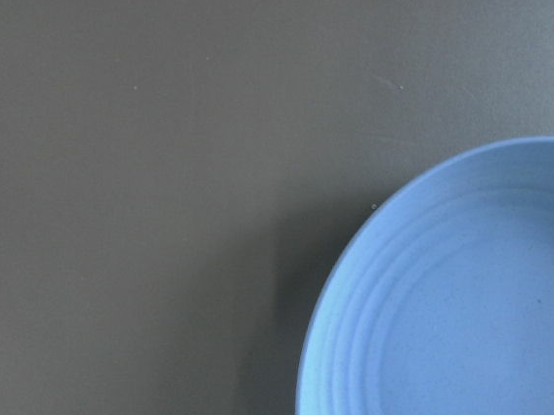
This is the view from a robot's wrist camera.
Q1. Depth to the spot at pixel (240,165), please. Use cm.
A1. around 20.9 cm

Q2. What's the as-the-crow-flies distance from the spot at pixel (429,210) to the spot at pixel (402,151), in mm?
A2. around 33 mm

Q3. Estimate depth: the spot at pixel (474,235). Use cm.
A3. around 21.9 cm

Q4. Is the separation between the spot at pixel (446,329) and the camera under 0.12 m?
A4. no

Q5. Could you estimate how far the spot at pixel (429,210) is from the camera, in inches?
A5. around 8.2 in

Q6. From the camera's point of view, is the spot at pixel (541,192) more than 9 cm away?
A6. yes

